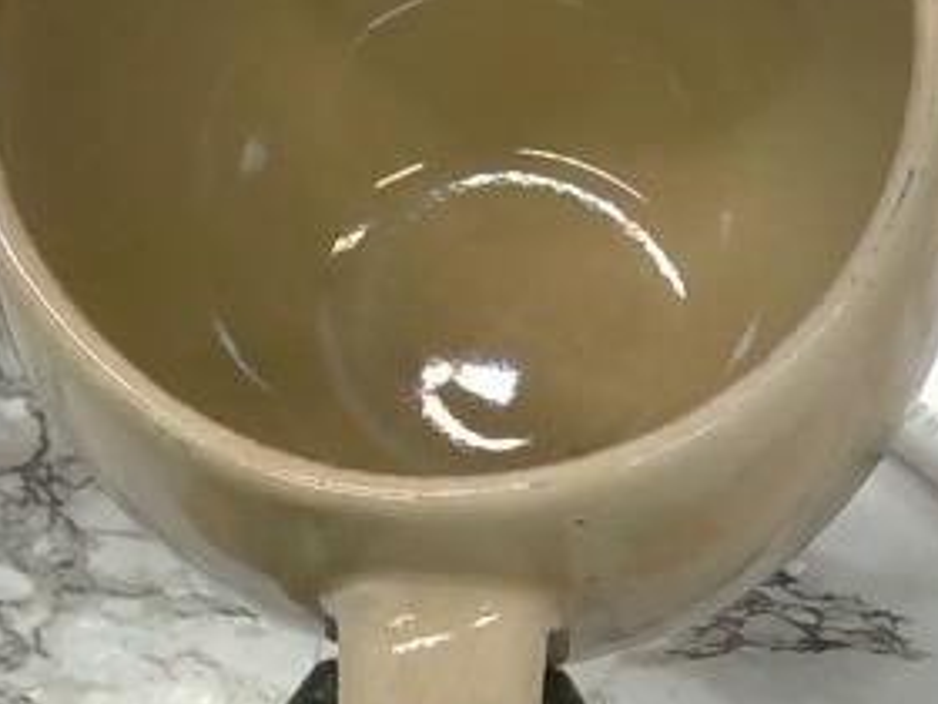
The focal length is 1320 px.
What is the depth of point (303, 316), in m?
0.173
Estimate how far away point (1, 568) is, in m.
0.344
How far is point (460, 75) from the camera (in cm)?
17.0
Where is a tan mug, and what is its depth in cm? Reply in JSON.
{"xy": [460, 102], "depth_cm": 17.2}
